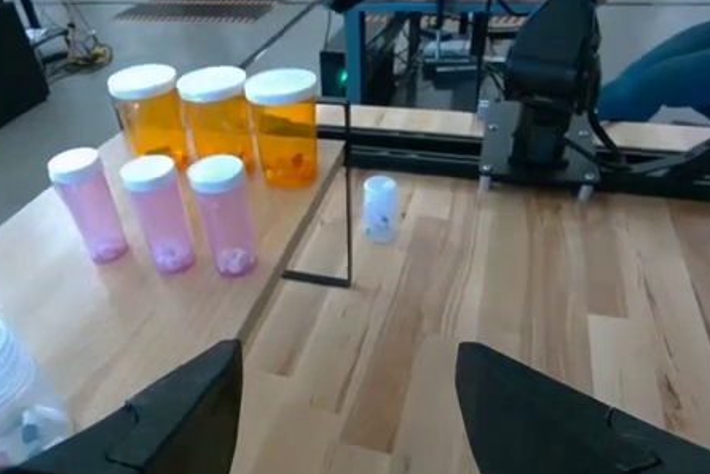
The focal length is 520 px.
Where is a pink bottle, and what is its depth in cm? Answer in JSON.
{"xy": [74, 166], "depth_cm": 26.7}
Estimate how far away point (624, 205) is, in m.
0.551
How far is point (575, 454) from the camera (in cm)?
6.9
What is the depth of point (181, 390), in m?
0.079
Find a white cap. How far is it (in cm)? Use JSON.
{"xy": [280, 86], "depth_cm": 31.5}
